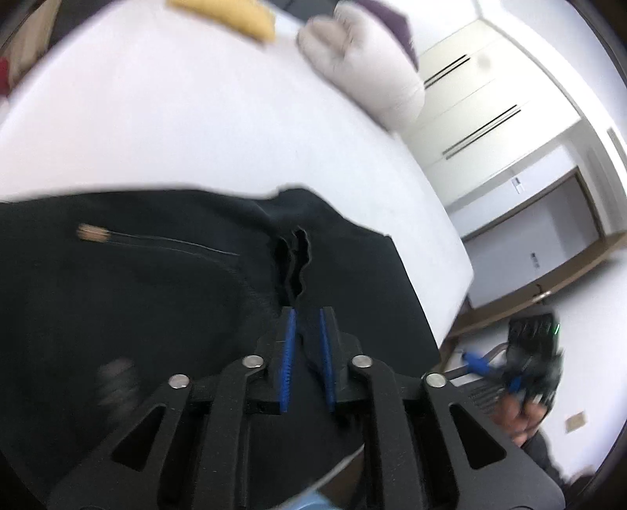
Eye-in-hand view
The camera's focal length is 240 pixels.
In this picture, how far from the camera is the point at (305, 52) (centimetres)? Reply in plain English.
The point at (305, 52) sits about 114.3 cm away.

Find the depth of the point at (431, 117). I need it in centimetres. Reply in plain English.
198.7 cm.

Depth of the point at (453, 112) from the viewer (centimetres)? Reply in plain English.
It's roughly 182.6 cm from the lens.

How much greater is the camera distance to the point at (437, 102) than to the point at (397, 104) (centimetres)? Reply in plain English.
Depth difference is 74.6 cm.

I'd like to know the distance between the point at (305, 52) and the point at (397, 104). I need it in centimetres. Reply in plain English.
roughly 66.8 cm

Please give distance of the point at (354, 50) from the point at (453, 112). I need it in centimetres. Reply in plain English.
~155.3 cm

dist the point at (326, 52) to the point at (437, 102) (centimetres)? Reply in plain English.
Roughly 154.0 cm in a straight line.

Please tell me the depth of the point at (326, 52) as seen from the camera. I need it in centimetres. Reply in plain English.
About 106.2 cm.

